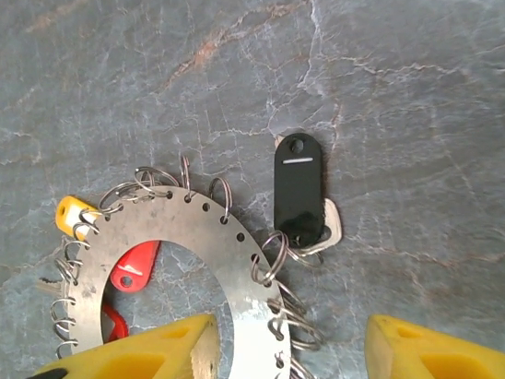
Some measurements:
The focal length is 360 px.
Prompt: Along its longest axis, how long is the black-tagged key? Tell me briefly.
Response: About 1.9 inches.

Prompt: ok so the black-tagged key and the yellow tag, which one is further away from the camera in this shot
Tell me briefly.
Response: It would be the yellow tag.

